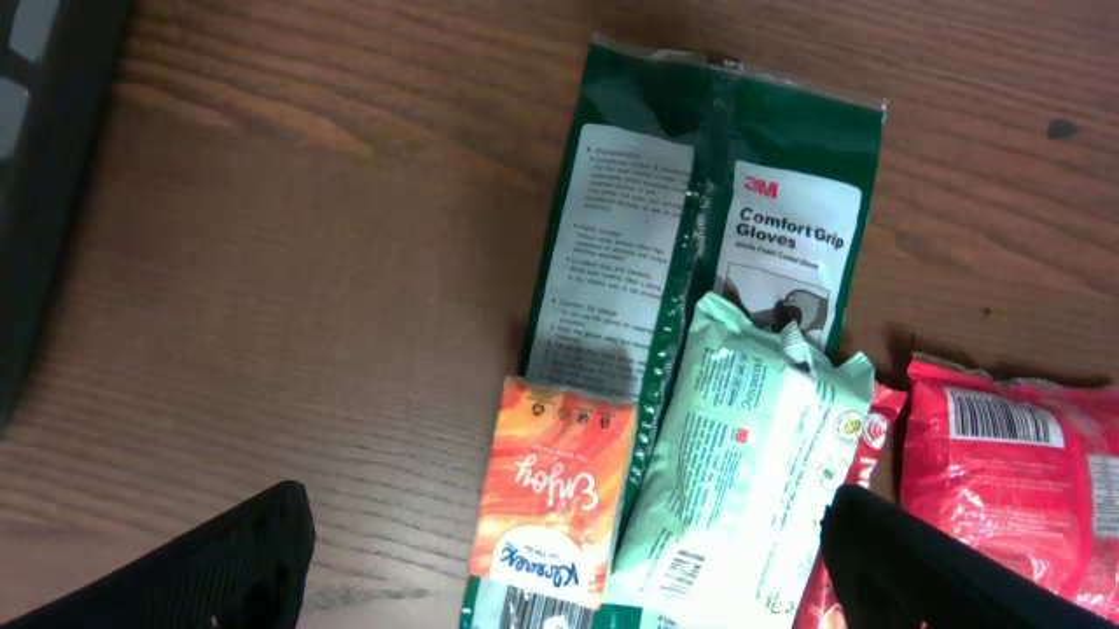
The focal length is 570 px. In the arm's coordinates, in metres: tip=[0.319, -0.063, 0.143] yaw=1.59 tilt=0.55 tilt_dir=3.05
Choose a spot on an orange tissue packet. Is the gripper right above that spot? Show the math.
Orange tissue packet: at (565, 428)
Going straight down, the gripper lands at: (538, 437)
Offset right in the image ≈ 0.010 m
Offset up in the image ≈ 0.003 m
Image right, in the arm's axes = (cos(yaw), sin(yaw)) = (cos(1.59), sin(1.59)) = (-0.019, 1.000)
Image up, in the arm's axes = (-sin(yaw), cos(yaw)) = (-1.000, -0.019)
Move = offset right × image right + offset up × image up = 0.010 × (-0.019, 1.000) + 0.003 × (-1.000, -0.019) = (-0.003, 0.010) m
Target = tip + move = (0.319, -0.063) + (-0.003, 0.010) = (0.316, -0.053) m
Distance to move = √((-0.003)² + 0.010²) = 0.010 m
Lined up (within 0.02 m)? 0.010 < 0.02, so yes
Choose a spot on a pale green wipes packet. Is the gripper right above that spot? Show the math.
Pale green wipes packet: at (766, 409)
Going straight down, the gripper lands at: (538, 437)
Offset right in the image ≈ 0.085 m
Offset up in the image ≈ 0.010 m
Image right, in the arm's axes = (cos(yaw), sin(yaw)) = (cos(1.59), sin(1.59)) = (-0.019, 1.000)
Image up, in the arm's axes = (-sin(yaw), cos(yaw)) = (-1.000, -0.019)
Move = offset right × image right + offset up × image up = 0.085 × (-0.019, 1.000) + 0.010 × (-1.000, -0.019) = (-0.012, 0.085) m
Target = tip + move = (0.319, -0.063) + (-0.012, 0.085) = (0.307, 0.022) m
Distance to move = √((-0.012)² + 0.085²) = 0.086 m
Lined up (within 0.02 m)? 0.086 ≥ 0.02, so no
